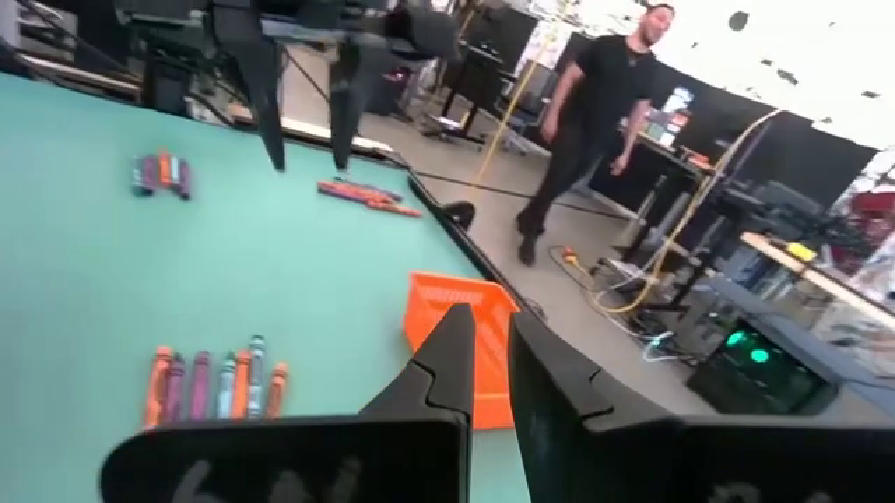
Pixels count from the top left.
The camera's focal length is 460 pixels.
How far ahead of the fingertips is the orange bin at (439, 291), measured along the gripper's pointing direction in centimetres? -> 31.0
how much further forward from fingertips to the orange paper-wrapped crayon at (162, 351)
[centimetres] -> 17.1
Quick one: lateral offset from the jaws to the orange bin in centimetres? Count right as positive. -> -2.5
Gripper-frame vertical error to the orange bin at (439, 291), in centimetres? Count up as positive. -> -13.5
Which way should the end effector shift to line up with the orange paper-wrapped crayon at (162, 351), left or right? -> left
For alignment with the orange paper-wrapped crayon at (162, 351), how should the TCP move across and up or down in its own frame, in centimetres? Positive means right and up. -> -21.2, -11.6
